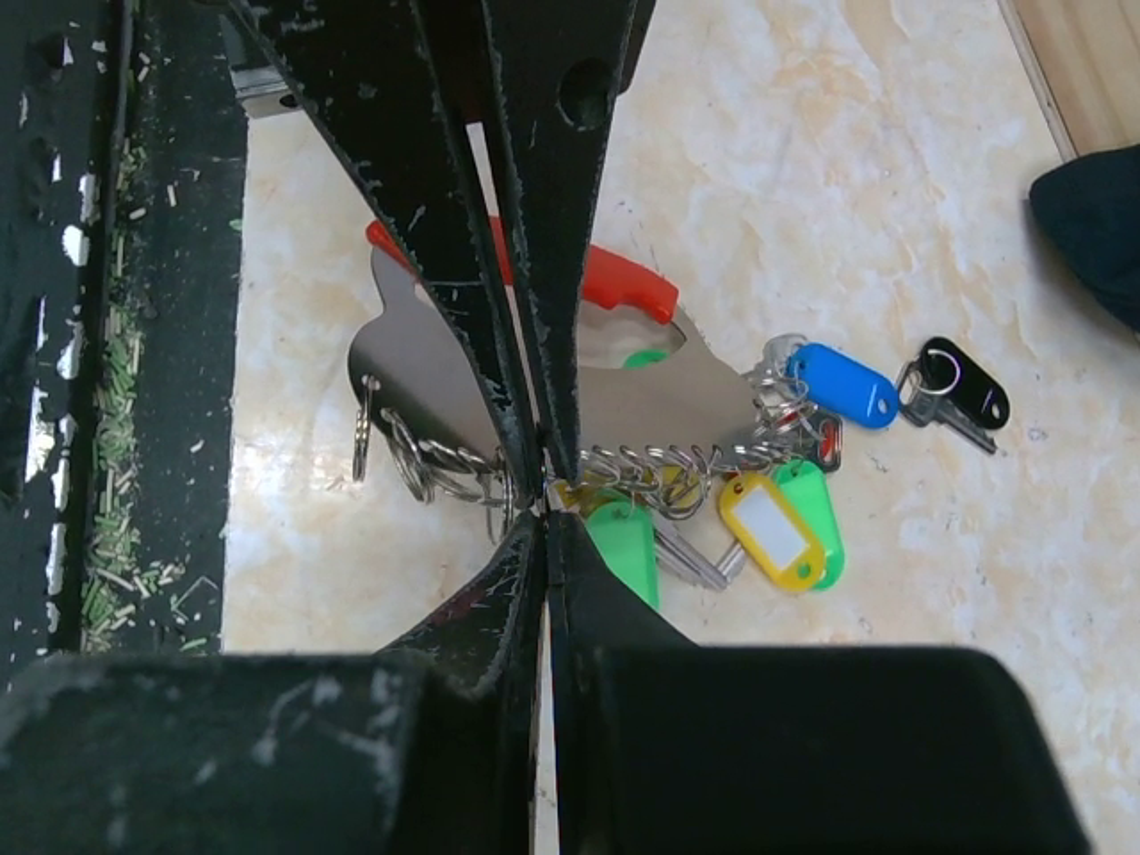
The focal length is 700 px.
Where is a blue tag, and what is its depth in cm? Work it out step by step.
Location: (845, 387)
Edge pixels: (831, 409), (855, 362)
Size in the image = sqrt((855 - 831)^2 + (409 - 362)^2) = 53 px
Real size ≈ 2.0 cm
Depth = focal length * real size / size in the image = 700 * 2.0 / 53 = 26.4 cm
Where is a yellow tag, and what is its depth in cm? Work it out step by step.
Location: (757, 515)
Edge pixels: (732, 481), (813, 585)
Size in the image = sqrt((813 - 732)^2 + (585 - 481)^2) = 132 px
Real size ≈ 4.9 cm
Depth = focal length * real size / size in the image = 700 * 4.9 / 132 = 26.0 cm
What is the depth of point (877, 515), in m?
0.265
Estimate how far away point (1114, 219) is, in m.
0.270
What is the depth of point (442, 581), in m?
0.221
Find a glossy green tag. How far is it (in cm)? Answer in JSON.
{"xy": [618, 526], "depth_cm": 21.5}
